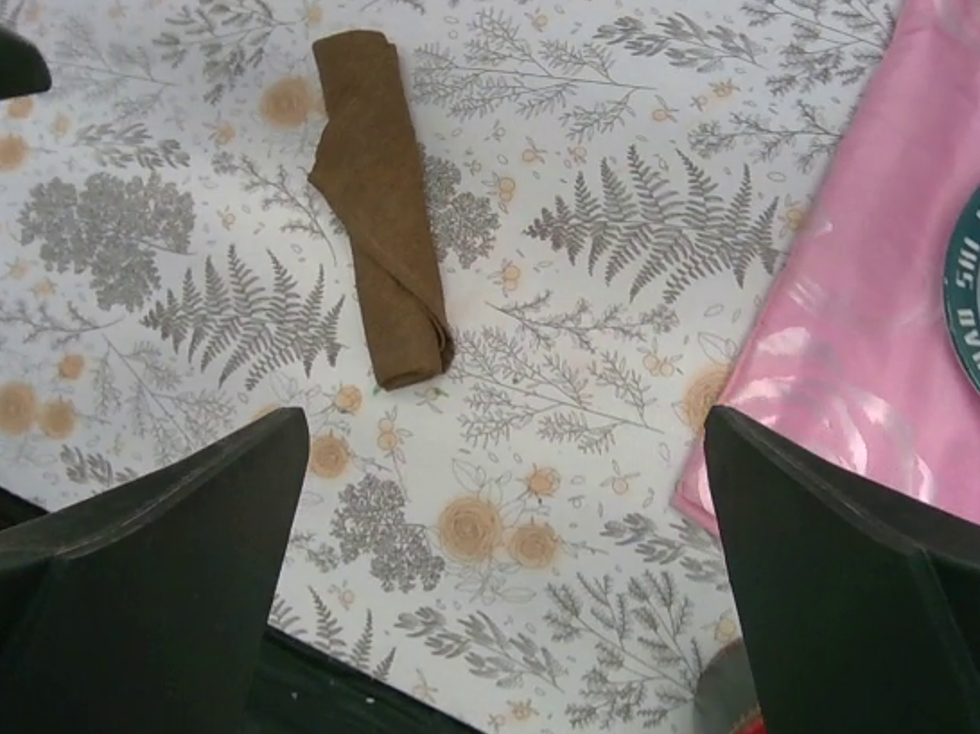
- Whether the brown cloth napkin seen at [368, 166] is to the gripper's right. (Y/N)
= N.
- How far must you still advance to be level with the brown cloth napkin? I need it in m. Number only.
= 0.292
